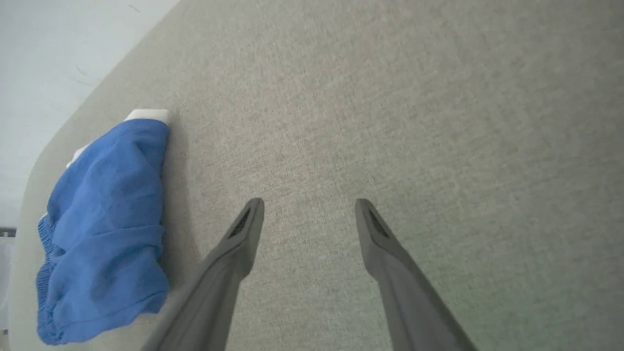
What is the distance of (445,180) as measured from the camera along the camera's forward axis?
0.114 m

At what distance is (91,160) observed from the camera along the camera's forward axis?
19.3cm

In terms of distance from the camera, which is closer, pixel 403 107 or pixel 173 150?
pixel 403 107

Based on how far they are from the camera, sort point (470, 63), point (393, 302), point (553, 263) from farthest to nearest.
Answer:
point (470, 63) > point (553, 263) > point (393, 302)

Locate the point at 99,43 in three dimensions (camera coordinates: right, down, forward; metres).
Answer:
(-0.458, -0.323, 0.488)

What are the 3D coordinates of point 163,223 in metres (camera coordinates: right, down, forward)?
(-0.128, 0.025, 0.203)

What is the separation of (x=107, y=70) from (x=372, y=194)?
2.410 feet

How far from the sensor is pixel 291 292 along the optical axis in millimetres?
140

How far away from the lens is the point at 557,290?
0.086 metres

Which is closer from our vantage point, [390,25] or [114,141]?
[390,25]

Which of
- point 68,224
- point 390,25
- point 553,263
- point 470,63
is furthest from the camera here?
point 68,224

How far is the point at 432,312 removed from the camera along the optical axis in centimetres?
5.8

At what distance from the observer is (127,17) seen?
45.3 cm

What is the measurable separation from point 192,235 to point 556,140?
224 mm

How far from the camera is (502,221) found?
0.100 metres

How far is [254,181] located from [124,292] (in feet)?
0.378

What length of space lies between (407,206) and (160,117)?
22.7 centimetres

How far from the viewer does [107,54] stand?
0.516m

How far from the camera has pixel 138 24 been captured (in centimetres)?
47.0

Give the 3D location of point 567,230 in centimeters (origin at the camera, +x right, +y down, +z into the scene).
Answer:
(10.0, 1.5, 8.9)

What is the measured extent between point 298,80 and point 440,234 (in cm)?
13.1

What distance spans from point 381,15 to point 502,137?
0.103 meters

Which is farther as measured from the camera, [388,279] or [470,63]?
[470,63]
